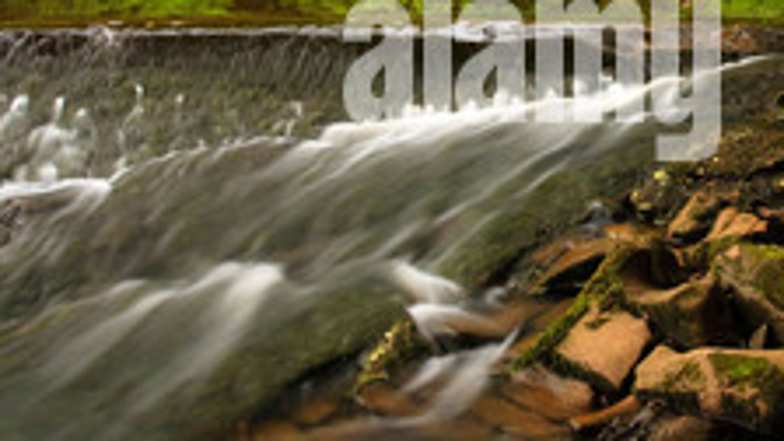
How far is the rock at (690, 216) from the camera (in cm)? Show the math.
Opposite edges: (714, 192), (675, 243)
Physical size ~ 31.7 cm
Size in the image = sqrt((714 - 675)**2 + (243 - 192)**2) = 64 px
Focal length ~ 930 px
Distance from the camera = focal length * physical size / size in the image = 930 * 31.7 / 64 = 460.6 cm
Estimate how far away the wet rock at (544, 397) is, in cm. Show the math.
Opposite edges: (506, 374), (593, 408)
Physical size ~ 35.8 cm
Size in the image = sqrt((593 - 506)**2 + (408 - 374)**2) = 93 px
Distance from the camera = focal length * physical size / size in the image = 930 * 35.8 / 93 = 358.0 cm
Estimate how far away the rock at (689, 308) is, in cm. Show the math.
Opposite edges: (633, 309), (723, 290)
Physical size ~ 35.1 cm
Size in the image = sqrt((723 - 633)**2 + (309 - 290)**2) = 92 px
Distance from the camera = focal length * physical size / size in the image = 930 * 35.1 / 92 = 354.8 cm
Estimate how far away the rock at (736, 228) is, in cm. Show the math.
Opposite edges: (706, 236), (767, 228)
Physical size ~ 29.5 cm
Size in the image = sqrt((767 - 706)**2 + (236 - 228)**2) = 62 px
Distance from the camera = focal length * physical size / size in the image = 930 * 29.5 / 62 = 442.5 cm
